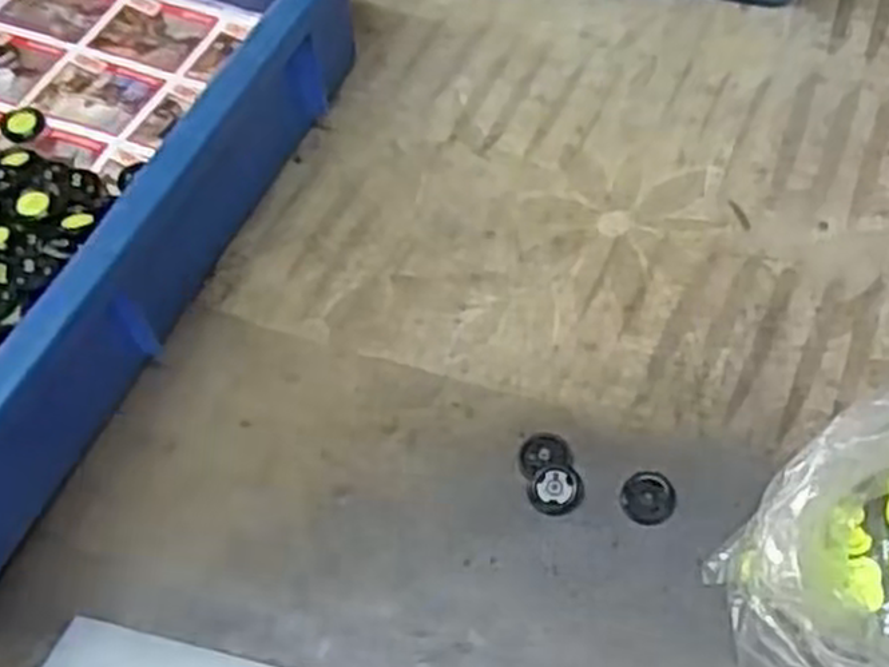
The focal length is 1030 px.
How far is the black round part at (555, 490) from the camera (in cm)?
38.9
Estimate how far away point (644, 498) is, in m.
0.383
